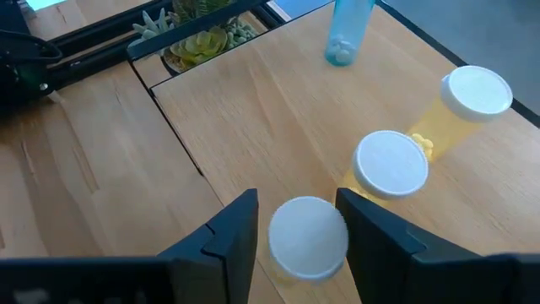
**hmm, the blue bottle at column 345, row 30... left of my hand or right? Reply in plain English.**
It's right for the blue bottle at column 345, row 30.

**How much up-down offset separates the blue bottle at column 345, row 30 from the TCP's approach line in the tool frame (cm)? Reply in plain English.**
You need 6.7cm up.

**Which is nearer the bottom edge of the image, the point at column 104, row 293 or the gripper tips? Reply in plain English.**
The point at column 104, row 293 is nearer the bottom of the image than the gripper tips.

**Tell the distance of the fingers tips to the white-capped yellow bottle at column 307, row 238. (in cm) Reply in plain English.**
About 2.4cm.

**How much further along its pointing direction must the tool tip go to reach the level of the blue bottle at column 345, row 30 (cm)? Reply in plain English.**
Around 10.0cm to go.

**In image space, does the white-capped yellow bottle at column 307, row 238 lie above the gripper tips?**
No.

